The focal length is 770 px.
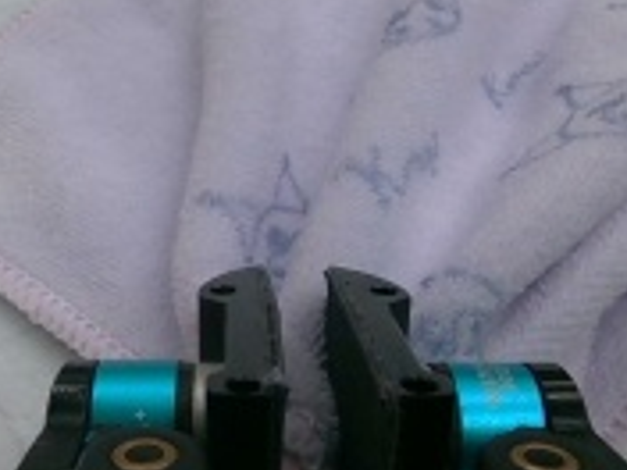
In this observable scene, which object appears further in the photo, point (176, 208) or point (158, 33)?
point (158, 33)

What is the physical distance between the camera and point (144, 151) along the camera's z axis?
14.8 centimetres

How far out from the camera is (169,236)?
5.11 inches

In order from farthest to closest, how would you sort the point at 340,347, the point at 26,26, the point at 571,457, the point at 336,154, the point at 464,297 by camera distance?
1. the point at 26,26
2. the point at 336,154
3. the point at 464,297
4. the point at 340,347
5. the point at 571,457

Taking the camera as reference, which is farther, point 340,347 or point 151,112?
point 151,112

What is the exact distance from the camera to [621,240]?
125 mm

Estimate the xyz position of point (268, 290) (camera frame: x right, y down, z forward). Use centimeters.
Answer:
(-0.6, 0.7, 9.8)

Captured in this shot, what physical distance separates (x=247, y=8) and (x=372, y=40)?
0.092ft

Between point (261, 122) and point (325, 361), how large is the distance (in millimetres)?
54

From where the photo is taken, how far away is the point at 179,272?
0.384 ft

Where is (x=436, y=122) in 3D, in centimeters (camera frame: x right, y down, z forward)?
(2.2, -2.1, 15.1)

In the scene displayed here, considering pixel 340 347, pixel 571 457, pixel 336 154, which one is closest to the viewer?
pixel 571 457

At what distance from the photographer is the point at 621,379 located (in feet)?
0.379

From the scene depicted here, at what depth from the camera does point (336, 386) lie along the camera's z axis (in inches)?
3.86

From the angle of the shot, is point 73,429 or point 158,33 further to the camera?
point 158,33

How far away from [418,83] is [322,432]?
0.081m

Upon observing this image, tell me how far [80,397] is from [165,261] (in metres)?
0.047

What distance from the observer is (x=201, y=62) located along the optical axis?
166mm

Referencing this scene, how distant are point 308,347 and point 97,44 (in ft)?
0.300

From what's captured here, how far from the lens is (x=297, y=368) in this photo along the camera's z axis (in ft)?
0.357

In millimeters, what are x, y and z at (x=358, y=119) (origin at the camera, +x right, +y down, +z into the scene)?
(8, -21, 147)

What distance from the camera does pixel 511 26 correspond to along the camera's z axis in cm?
18.0

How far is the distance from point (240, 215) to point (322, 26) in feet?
0.207
